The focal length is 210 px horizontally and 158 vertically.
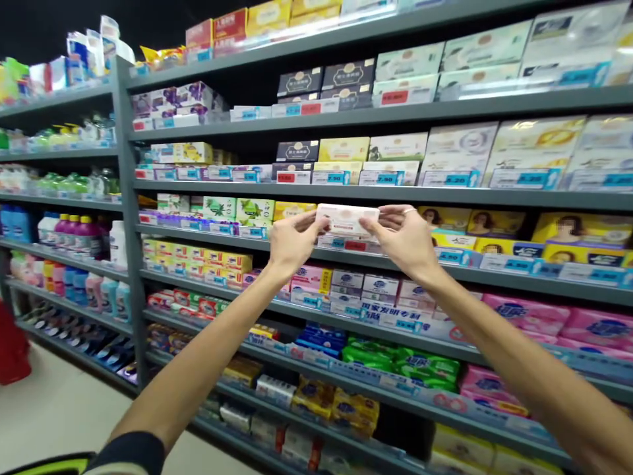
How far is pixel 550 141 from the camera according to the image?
0.305m

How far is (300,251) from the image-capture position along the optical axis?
29.6 centimetres

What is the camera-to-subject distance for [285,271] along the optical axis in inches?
11.16

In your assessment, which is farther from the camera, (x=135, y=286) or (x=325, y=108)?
(x=135, y=286)

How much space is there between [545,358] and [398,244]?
20.5 cm

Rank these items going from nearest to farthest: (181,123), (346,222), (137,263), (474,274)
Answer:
(346,222) < (474,274) < (181,123) < (137,263)

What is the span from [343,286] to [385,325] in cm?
13.8

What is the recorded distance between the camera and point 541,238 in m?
0.357

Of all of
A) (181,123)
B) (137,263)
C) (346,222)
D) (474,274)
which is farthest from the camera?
(137,263)

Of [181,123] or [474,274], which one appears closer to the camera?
[474,274]

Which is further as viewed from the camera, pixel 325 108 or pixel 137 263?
pixel 137 263

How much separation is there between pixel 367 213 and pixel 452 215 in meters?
0.212

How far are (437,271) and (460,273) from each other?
0.557ft

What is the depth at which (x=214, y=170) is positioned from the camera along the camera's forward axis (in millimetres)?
509

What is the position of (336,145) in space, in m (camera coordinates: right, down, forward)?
(0.041, -0.242, 0.411)

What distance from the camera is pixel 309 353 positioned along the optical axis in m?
0.512

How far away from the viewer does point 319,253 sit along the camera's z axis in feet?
1.403

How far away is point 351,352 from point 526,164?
0.597 m

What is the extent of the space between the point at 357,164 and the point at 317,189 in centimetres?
10.0

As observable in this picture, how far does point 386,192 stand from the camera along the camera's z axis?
0.397 m

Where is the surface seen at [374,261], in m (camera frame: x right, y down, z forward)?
(0.112, 0.062, 0.396)

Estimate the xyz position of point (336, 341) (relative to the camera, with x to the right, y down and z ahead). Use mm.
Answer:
(53, 365, 547)

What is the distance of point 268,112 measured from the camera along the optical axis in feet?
1.430
